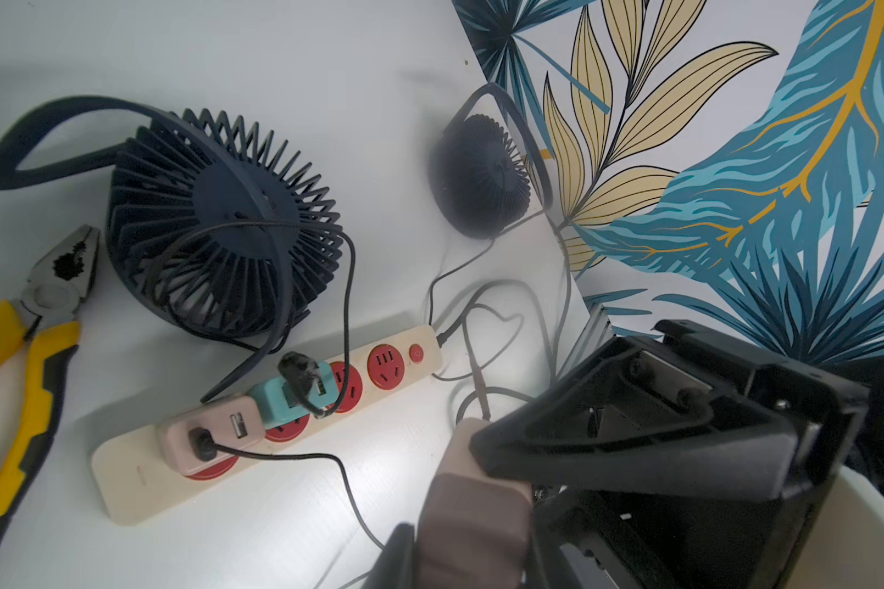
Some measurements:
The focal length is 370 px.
[INFO] gripper-frame up/down to the dark fan @ (x=215, y=216): 45 mm up
[INFO] sideways move to the dark fan @ (x=215, y=216): 148 mm left
[INFO] finger-to-power strip @ (x=130, y=488) gap: 205 mm
[INFO] the free sockets @ (x=387, y=365) left or right of hand: left
